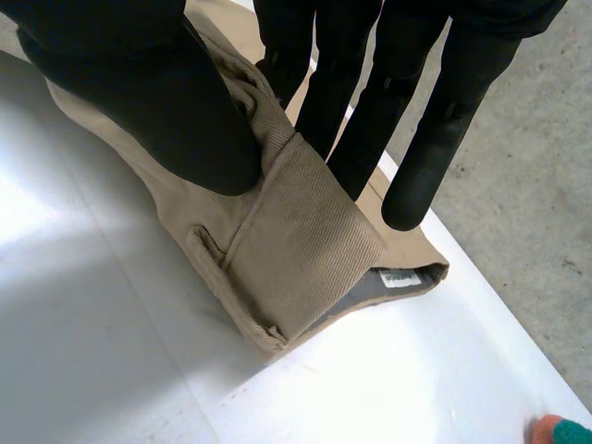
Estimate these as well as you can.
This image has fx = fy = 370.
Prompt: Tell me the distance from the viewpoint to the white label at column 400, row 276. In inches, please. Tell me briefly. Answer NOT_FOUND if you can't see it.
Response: Looks like 13.5 inches.

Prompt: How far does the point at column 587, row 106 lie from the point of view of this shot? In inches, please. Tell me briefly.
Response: It's roughly 19.2 inches from the lens.

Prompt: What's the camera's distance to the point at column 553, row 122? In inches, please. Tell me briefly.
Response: Around 20.1 inches.

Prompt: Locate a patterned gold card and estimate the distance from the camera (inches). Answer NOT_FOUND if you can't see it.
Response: NOT_FOUND

